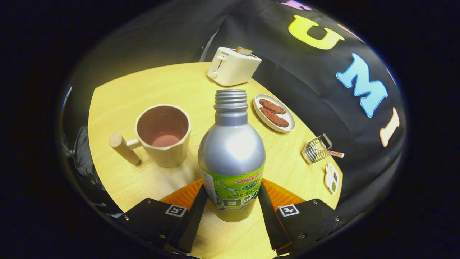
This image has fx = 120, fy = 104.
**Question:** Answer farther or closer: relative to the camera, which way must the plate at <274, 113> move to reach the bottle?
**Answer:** Closer

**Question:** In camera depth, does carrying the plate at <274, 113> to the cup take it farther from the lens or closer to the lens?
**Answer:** Closer

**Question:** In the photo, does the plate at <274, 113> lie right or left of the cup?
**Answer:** Right

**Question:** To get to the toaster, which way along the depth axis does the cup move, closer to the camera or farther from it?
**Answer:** Farther

